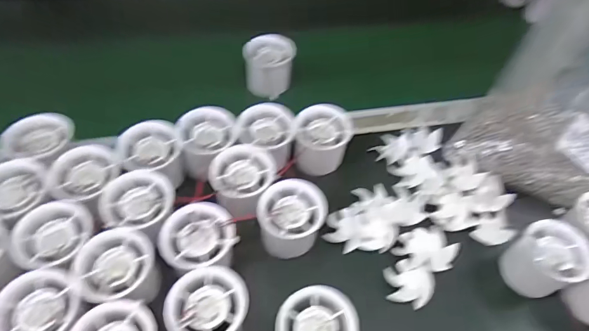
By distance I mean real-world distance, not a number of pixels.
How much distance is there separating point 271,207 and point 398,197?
0.464 ft

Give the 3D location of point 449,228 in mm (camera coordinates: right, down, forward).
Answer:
(153, 62, 399)

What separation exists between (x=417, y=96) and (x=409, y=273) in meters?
0.509

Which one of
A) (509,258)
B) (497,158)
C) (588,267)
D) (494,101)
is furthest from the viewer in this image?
(494,101)

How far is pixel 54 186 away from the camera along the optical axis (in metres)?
0.352

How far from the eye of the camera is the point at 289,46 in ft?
1.625

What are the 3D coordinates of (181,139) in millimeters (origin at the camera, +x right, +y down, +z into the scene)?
(-109, -25, 389)

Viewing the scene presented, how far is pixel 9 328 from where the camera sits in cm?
28.7

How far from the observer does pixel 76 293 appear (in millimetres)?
299

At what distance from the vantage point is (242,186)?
0.367 metres

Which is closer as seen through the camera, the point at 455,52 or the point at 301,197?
the point at 301,197

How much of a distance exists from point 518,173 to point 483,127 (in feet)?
0.201

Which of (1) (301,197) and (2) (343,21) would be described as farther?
(2) (343,21)

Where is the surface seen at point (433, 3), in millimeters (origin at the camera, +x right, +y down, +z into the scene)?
(260, -304, 755)

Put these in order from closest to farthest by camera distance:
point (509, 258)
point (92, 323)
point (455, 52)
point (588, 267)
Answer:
point (92, 323), point (588, 267), point (509, 258), point (455, 52)

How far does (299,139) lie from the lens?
0.404 metres

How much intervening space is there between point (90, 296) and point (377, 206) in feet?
0.866

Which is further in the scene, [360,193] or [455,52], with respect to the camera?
[455,52]

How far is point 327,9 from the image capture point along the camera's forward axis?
2.675 feet

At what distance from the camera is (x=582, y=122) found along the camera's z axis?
40.7cm

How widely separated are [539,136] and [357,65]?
0.464m

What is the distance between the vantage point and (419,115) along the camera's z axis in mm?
496

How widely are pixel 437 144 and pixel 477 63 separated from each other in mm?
366
